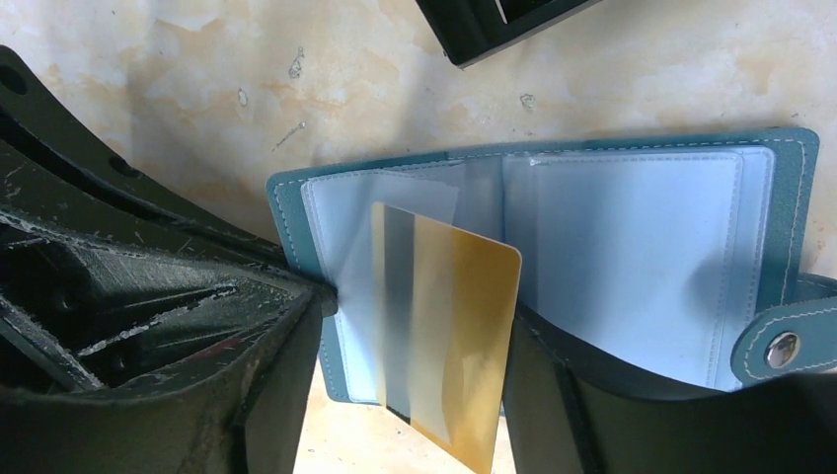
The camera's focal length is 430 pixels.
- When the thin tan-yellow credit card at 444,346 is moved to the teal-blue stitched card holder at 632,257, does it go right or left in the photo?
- right
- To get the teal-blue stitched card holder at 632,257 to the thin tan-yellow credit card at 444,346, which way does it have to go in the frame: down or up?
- down
